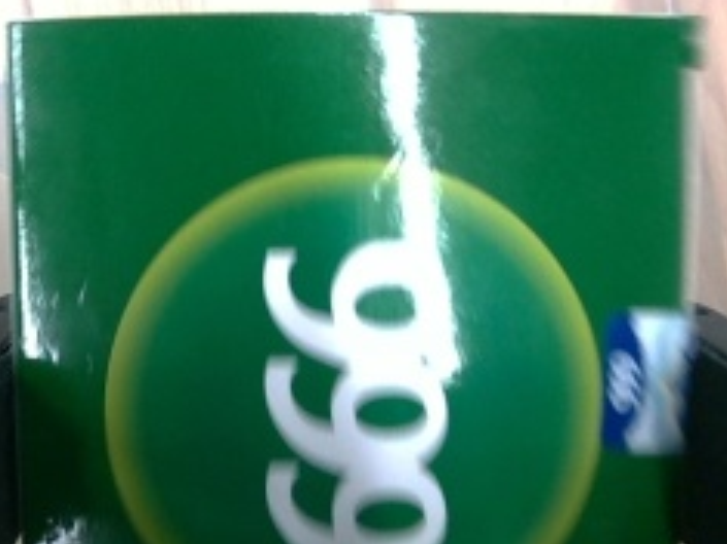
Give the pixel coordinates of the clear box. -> No clear box in view, so I can't say.
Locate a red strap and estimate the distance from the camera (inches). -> This photo doesn't show any red strap.
